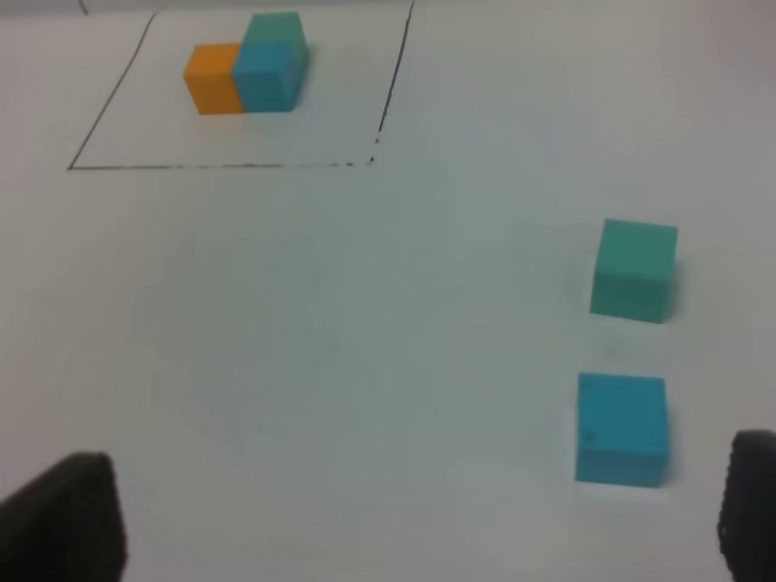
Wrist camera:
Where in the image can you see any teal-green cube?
(633, 268)
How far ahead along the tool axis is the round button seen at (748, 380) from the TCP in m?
Not in this picture
